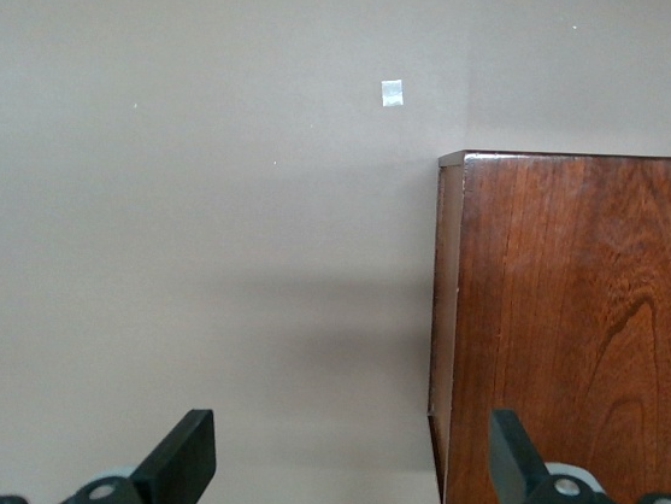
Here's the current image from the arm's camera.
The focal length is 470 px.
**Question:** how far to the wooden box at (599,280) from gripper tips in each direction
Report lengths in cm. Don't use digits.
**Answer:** Right by nineteen centimetres / up by one centimetre / forward by twenty-two centimetres.

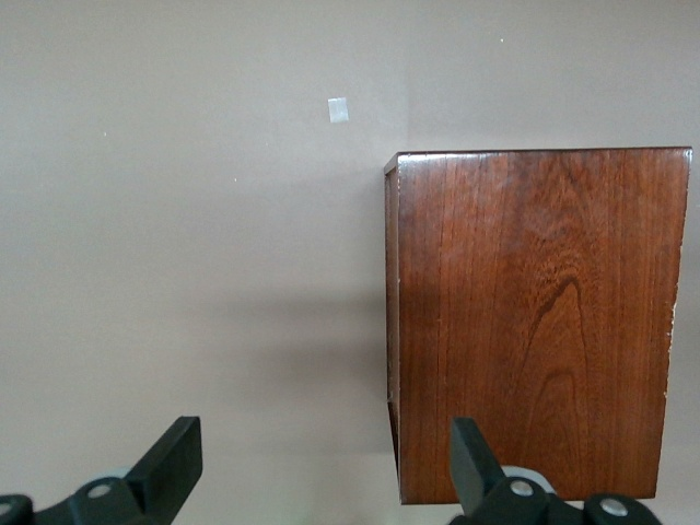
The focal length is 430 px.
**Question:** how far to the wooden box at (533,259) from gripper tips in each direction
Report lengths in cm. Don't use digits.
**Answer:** Right by seventeen centimetres / up by five centimetres / forward by twenty-two centimetres.

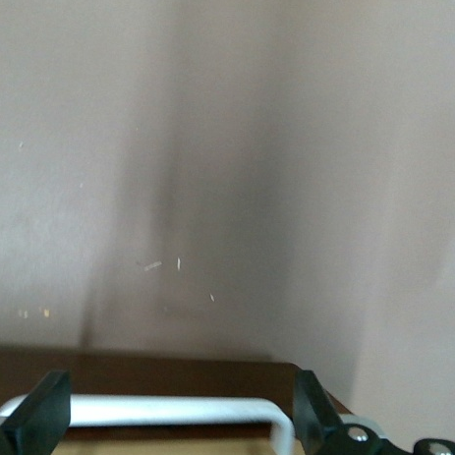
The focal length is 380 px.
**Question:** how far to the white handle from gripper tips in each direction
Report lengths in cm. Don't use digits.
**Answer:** Left by five centimetres / down by three centimetres / forward by three centimetres.

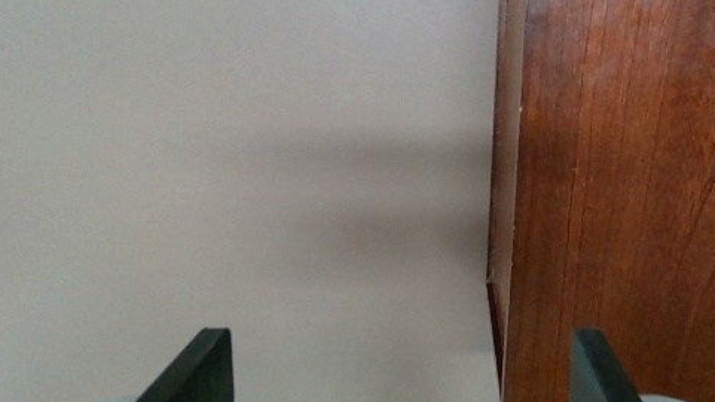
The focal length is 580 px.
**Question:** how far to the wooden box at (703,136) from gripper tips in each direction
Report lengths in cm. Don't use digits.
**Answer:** Right by eighteen centimetres / up by four centimetres / forward by twenty centimetres.

